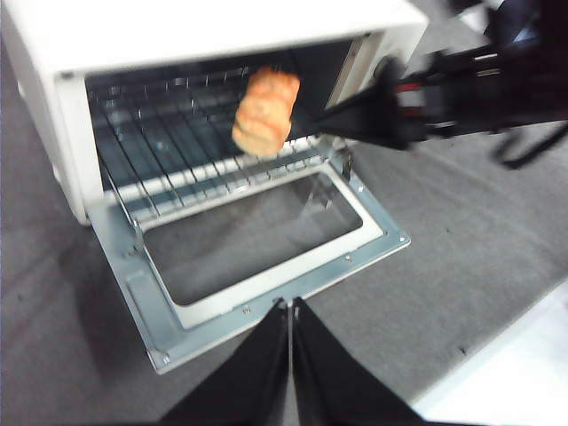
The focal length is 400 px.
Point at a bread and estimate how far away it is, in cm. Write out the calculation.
Pixel: (264, 112)
Edge pixels: (253, 154), (278, 71)
Apparent span = sqrt((278 - 253)**2 + (154 - 71)**2) = 87 px
Real span ~ 8.6 cm
Distance from the camera = focal length * real span / apparent span = 400 * 8.6 / 87 = 39.5 cm
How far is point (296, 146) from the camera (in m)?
0.482
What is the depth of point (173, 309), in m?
0.331
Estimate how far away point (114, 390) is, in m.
0.326
